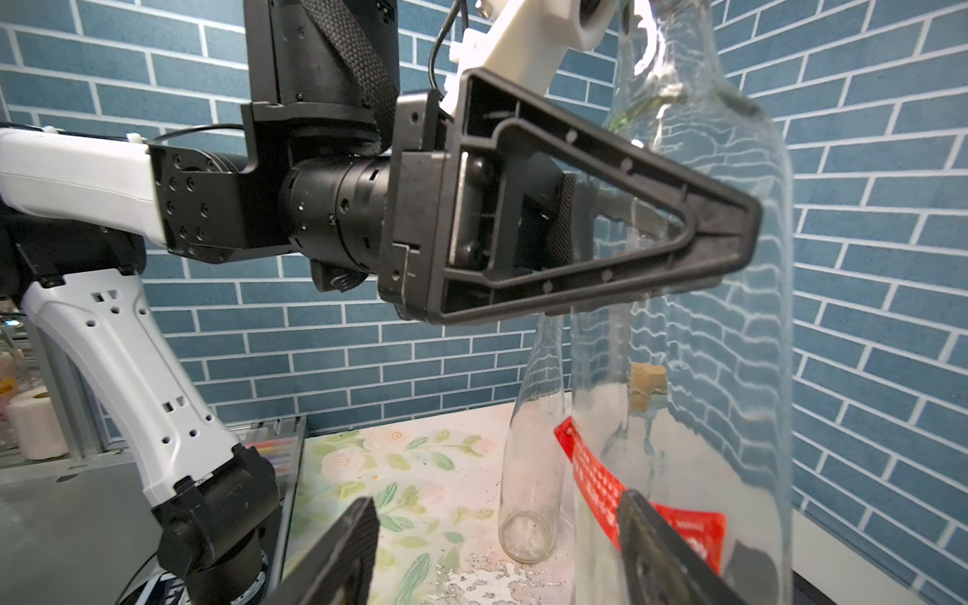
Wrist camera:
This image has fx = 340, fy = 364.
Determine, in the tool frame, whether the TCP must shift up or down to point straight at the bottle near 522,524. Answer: Down
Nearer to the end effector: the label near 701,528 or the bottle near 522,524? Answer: The label
